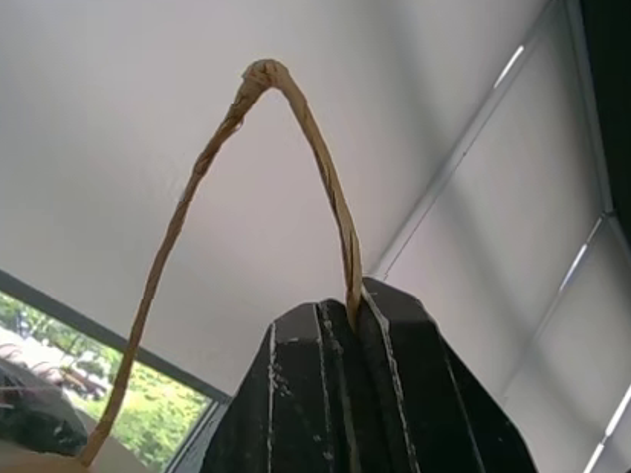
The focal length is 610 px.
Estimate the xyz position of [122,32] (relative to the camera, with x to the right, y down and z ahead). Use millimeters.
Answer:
(-296, -314, 934)

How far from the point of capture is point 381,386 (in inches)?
2.66

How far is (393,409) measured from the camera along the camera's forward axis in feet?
0.210

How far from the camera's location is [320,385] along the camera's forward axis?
0.068 meters

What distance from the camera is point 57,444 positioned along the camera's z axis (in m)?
0.639

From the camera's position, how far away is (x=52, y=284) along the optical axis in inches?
38.79

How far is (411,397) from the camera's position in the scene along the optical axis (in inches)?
2.56

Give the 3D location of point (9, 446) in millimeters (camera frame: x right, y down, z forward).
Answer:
(-321, 221, 604)

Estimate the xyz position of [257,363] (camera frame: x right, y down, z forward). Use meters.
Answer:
(-0.007, 0.016, 0.074)

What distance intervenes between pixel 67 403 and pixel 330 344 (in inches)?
27.88

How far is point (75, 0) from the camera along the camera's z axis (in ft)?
2.825

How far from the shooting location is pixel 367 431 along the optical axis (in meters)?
0.063

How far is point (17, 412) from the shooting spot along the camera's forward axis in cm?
59.9
